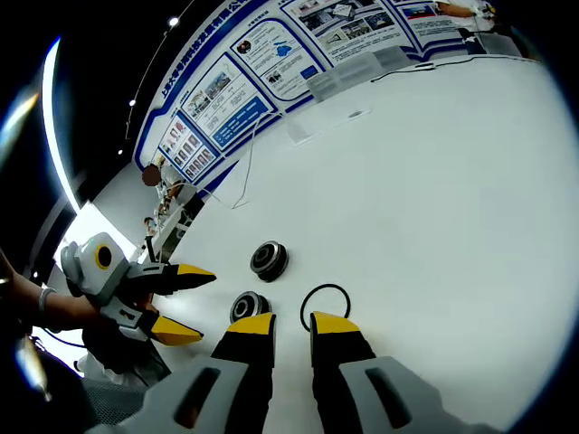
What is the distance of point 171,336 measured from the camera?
126mm

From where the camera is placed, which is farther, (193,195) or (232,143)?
(232,143)

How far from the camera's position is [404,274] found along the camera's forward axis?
0.116 m

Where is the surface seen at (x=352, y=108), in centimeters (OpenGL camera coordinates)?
(17.2, 33.4, -46.7)

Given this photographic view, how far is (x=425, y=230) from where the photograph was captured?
0.409 ft

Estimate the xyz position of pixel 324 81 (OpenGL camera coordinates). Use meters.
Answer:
(0.165, 0.752, -0.802)

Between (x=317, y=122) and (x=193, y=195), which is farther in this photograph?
(x=193, y=195)

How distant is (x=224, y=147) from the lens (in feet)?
8.506

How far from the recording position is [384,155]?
0.223 meters

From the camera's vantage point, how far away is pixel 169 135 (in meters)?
2.557

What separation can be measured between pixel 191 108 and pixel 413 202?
303.3cm

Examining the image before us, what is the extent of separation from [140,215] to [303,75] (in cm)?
417.1

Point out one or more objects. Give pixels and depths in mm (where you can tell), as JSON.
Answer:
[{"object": "ring", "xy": [326, 304]}, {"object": "wheels", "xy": [249, 306], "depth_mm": 160}]

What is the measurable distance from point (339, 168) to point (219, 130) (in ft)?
8.825

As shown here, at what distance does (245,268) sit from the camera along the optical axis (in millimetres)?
247

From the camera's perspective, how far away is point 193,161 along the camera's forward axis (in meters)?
2.915

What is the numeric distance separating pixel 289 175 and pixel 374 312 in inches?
12.25

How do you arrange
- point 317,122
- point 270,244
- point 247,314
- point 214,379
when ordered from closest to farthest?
point 214,379 → point 247,314 → point 270,244 → point 317,122
